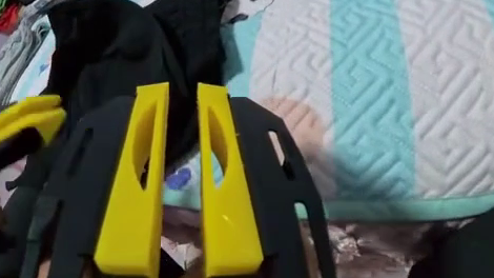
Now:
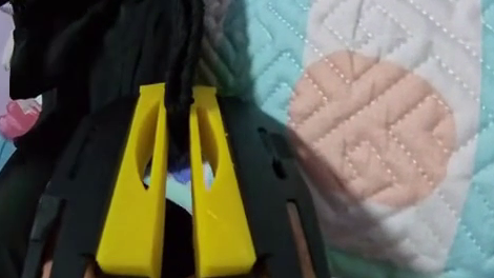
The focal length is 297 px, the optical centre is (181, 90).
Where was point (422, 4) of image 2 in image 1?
[304, 71]
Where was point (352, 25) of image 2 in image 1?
[271, 86]
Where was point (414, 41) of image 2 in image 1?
[300, 89]
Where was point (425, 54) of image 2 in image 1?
[305, 94]
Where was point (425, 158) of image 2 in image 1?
[310, 140]
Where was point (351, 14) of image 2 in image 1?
[270, 79]
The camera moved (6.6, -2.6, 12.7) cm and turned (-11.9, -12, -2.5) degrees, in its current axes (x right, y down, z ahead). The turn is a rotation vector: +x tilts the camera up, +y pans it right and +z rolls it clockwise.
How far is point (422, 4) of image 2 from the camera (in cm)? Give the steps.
In image 1: (304, 71)
Lens distortion: too large to triangulate
Depth ≈ 10.0 cm
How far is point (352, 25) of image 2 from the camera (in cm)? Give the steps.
In image 1: (271, 86)
Lens distortion: too large to triangulate
Depth ≈ 12.4 cm
